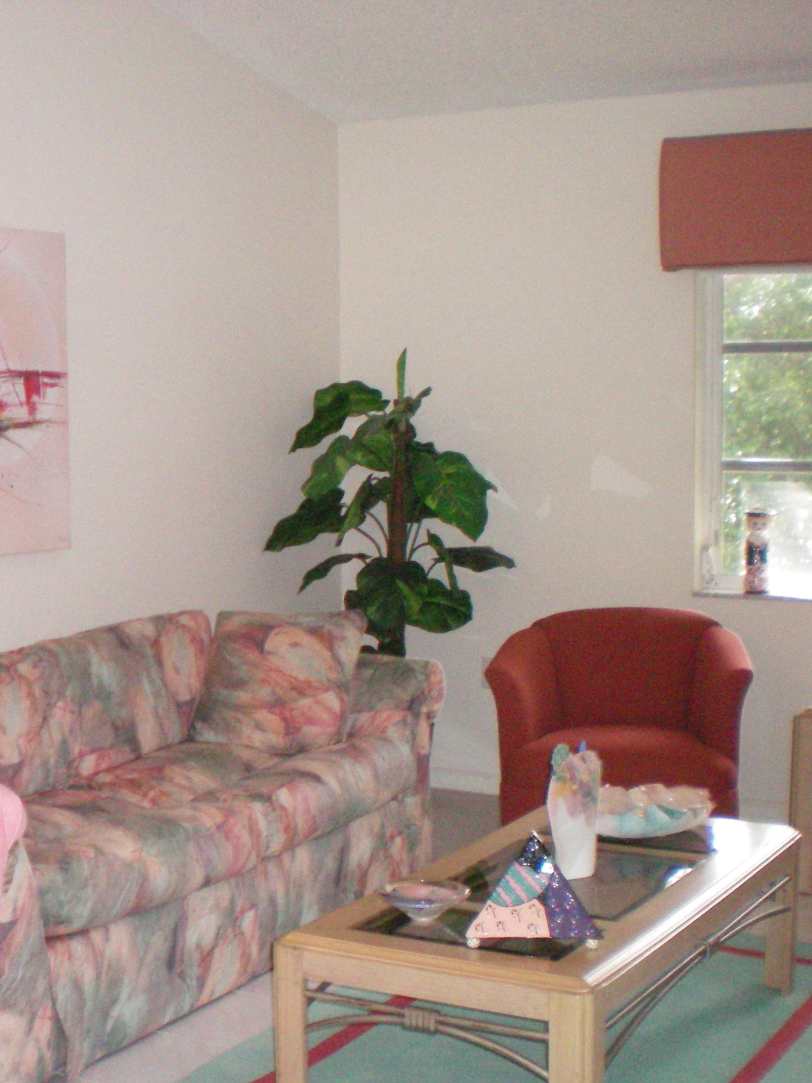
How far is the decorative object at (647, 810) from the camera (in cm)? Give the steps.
Edges: (598, 811), (713, 808)
Physical size ≈ 28.6 cm
Size in the image = √((713 − 598)² + (811 − 808)²) = 115 px
Focal length ≈ 1770 px
Depth = focal length × physical size / size in the image = 1770 × 28.6 / 115 = 440.2 cm
